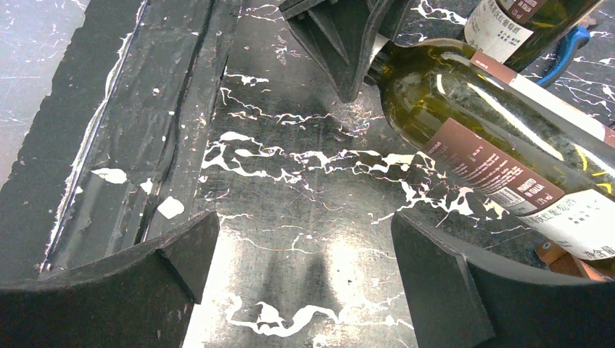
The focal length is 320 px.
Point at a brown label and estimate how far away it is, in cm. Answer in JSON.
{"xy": [492, 172], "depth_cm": 19.3}
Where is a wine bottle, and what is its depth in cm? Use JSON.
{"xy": [526, 148], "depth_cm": 17.9}
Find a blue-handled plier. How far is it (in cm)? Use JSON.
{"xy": [575, 40], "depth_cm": 33.9}
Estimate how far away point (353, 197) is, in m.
0.28
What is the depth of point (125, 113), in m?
0.29
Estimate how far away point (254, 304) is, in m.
0.25
